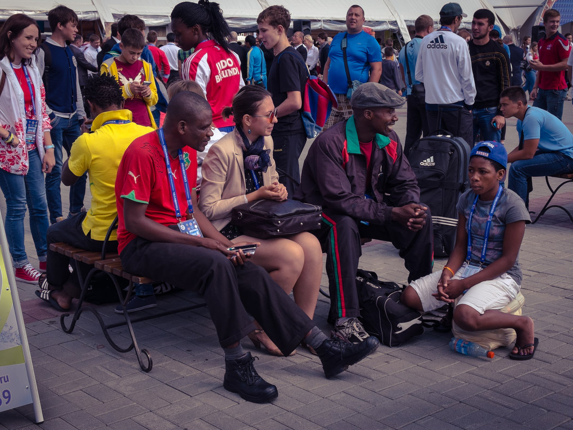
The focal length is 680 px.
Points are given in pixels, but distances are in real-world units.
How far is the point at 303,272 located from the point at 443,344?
96 cm

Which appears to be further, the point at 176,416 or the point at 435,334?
the point at 435,334

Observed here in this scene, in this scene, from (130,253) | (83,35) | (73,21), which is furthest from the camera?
(83,35)

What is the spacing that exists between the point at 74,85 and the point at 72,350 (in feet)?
11.7

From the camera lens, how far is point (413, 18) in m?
35.7

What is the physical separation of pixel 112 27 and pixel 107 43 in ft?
1.65

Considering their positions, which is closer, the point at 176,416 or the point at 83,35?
the point at 176,416

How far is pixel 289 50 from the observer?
5771mm

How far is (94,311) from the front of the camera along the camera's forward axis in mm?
4091

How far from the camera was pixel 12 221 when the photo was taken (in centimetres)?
519

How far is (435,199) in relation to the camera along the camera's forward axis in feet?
18.8

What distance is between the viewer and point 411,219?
4.23 metres

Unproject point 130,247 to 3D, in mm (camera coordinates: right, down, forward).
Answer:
(-870, 182, 3792)

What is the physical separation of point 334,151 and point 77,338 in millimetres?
1988

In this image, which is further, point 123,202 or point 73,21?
point 73,21

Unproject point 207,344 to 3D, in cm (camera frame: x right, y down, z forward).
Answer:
(-48, 79, 414)

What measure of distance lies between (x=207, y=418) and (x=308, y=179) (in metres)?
1.86

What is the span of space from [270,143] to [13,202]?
2.14m

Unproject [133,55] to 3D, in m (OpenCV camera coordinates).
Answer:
(-1.42, -1.48, 6.29)

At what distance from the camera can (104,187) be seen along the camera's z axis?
4376mm

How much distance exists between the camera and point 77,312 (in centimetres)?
424

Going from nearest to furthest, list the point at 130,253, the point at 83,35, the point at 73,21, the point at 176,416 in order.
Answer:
the point at 176,416, the point at 130,253, the point at 73,21, the point at 83,35

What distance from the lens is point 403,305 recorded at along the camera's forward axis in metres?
4.18
